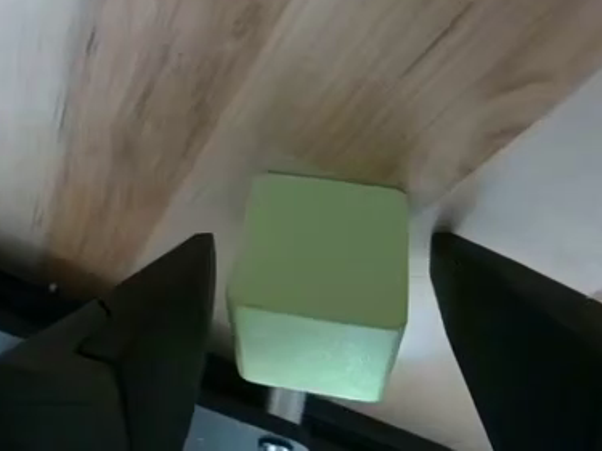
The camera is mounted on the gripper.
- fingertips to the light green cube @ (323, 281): 2.3 centimeters
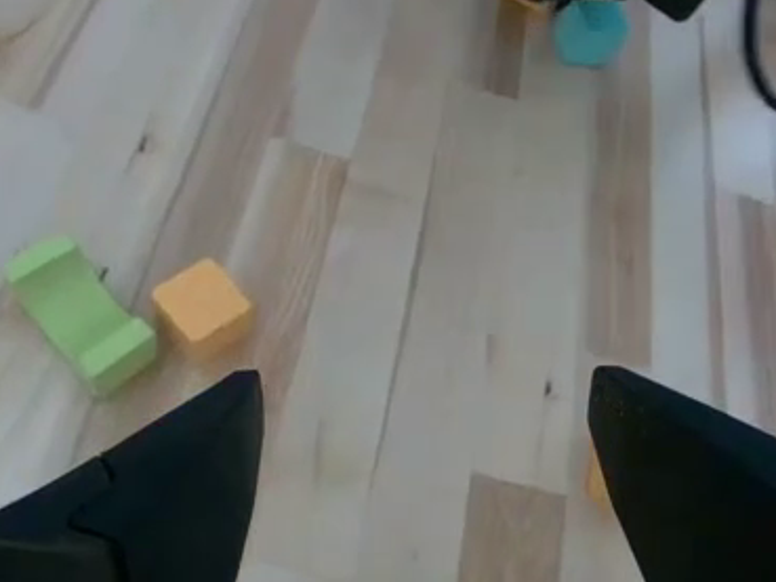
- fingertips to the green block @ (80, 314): 21.6 centimeters
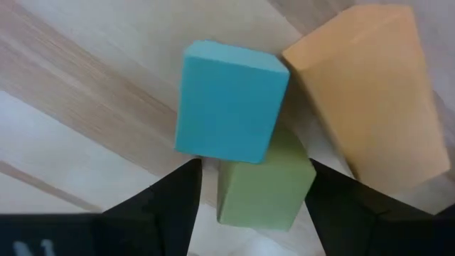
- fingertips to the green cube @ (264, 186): 2.9 centimeters
